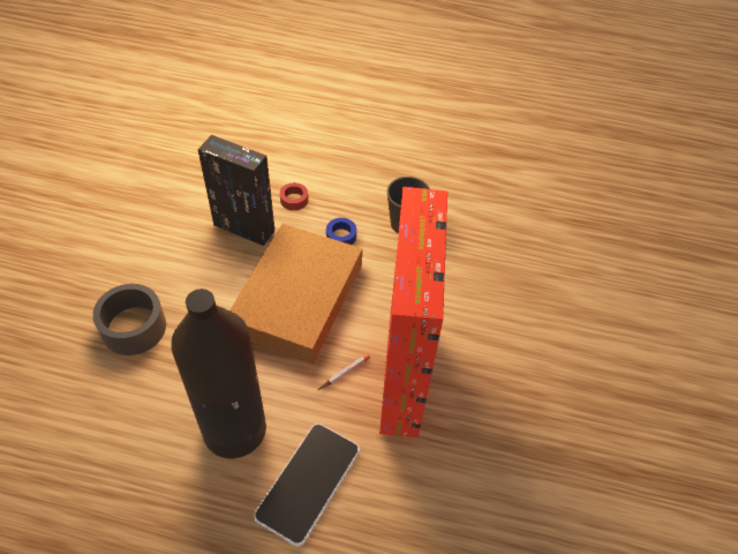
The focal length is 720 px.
Report the depth value at the phone located at <307, 485>. Use a full sentence. -> The phone located at <307, 485> sits 947 mm from the camera.
Checking: how far is the spot at pixel <213, 150> from my camera right now? Use a full sentence. -> The range from the camera to the spot at pixel <213, 150> is 1078 mm.
please estimate depth for the box located at <238, 188>
Use a full sentence. -> The camera is separated from the box located at <238, 188> by 1106 mm.
What's the z-distance of the spot at pixel <449, 418> from the camera? Use a full sentence. -> The camera is separated from the spot at pixel <449, 418> by 1020 mm.
Please report the distance between the lens and the spot at pixel <635, 537>. Use a full sentence. -> From where the picture was taken, the spot at pixel <635, 537> is about 929 mm away.
The spot at pixel <147, 336> or the spot at pixel <187, 159>: which one is nearer the camera? Use a full sentence. -> The spot at pixel <147, 336> and the spot at pixel <187, 159> differ in depth, and the closer of them is the spot at pixel <147, 336>.
Checking: how far is the phone located at <307, 485> from the box located at <238, 188>? Use a full sentence. -> The estimated distance from the box located at <238, 188> to the phone located at <307, 485> is 455 mm.
